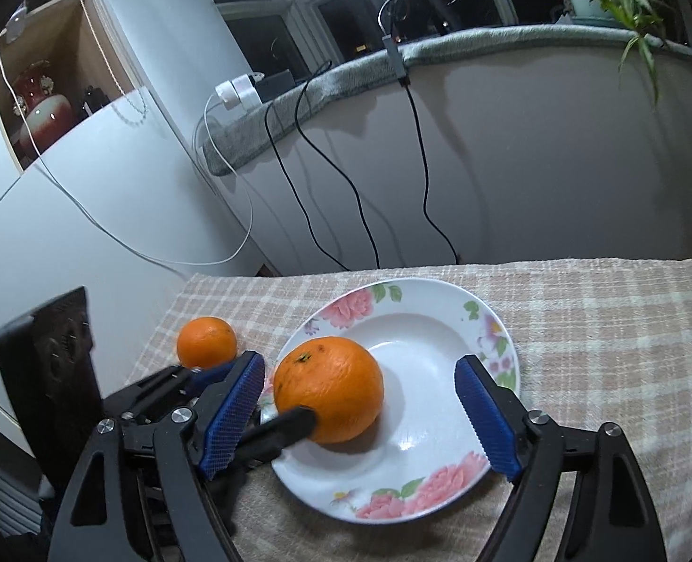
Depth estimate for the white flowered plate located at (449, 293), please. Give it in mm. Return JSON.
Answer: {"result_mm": 200}
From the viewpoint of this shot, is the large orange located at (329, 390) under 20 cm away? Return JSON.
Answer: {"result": true}
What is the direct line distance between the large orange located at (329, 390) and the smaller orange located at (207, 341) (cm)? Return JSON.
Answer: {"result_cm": 17.4}
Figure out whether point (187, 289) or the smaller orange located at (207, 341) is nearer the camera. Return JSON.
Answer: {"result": "smaller orange located at (207, 341)"}
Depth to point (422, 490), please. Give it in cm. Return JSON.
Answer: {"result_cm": 12.2}
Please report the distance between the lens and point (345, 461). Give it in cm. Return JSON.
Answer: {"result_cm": 16.8}
